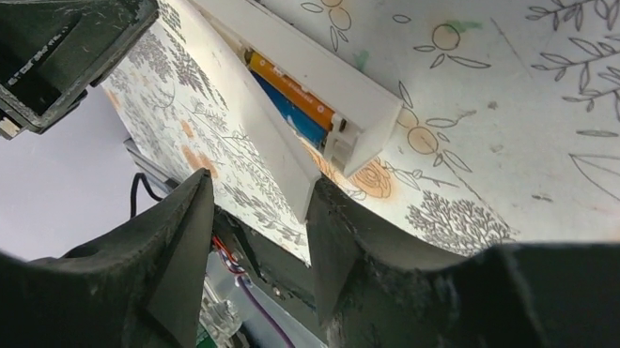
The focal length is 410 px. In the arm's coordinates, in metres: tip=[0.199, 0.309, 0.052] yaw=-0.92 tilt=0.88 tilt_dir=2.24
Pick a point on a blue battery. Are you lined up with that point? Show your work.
Blue battery: pixel (307, 128)
Going straight down, the gripper lands at: (271, 167)
Offset right in the picture ≈ 0.001 m
Offset up in the picture ≈ 0.012 m
Picture right, in the arm's axes = (cos(yaw), sin(yaw)) = (cos(-0.92), sin(-0.92)) = (0.606, -0.796)
Picture up, in the arm's axes = (-sin(yaw), cos(yaw)) = (0.796, 0.606)
Move = offset right · picture right + offset up · picture up = 0.001 · (0.606, -0.796) + 0.012 · (0.796, 0.606) = (0.010, 0.006) m
Goal = tip + move = (0.199, 0.309) + (0.010, 0.006) = (0.209, 0.315) m
Distance to move = √(0.010² + 0.006²) = 0.012 m
Lined up (within 0.02 m)? 0.012 < 0.02, so yes
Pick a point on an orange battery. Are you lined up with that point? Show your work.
Orange battery: pixel (302, 98)
Going straight down, the gripper lands at: (271, 167)
Offset right in the picture ≈ -0.005 m (measured parallel to the ground, though from here the point appears right of the landing spot)
Offset up in the picture ≈ 0.019 m
Picture right, in the arm's axes = (cos(yaw), sin(yaw)) = (cos(-0.92), sin(-0.92)) = (0.606, -0.796)
Picture up, in the arm's axes = (-sin(yaw), cos(yaw)) = (0.796, 0.606)
Move = offset right · picture right + offset up · picture up = -0.005 · (0.606, -0.796) + 0.019 · (0.796, 0.606) = (0.012, 0.015) m
Goal = tip + move = (0.199, 0.309) + (0.012, 0.015) = (0.211, 0.324) m
Distance to move = √(0.012² + 0.015²) = 0.019 m
Lined up (within 0.02 m)? 0.019 < 0.02, so yes
